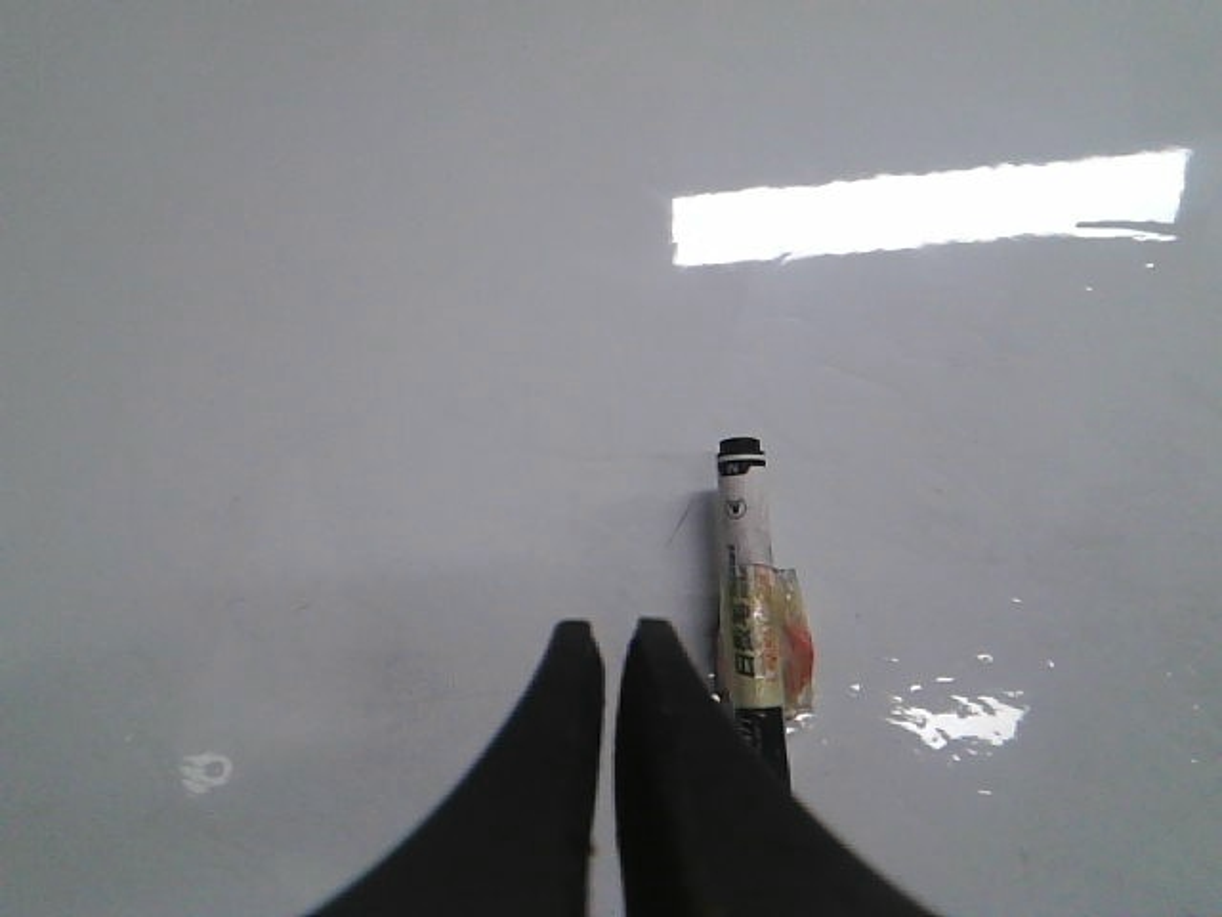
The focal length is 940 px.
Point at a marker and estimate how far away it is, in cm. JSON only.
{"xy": [749, 631], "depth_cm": 28.0}
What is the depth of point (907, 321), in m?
0.332
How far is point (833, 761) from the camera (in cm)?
29.5
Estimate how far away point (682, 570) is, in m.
0.311
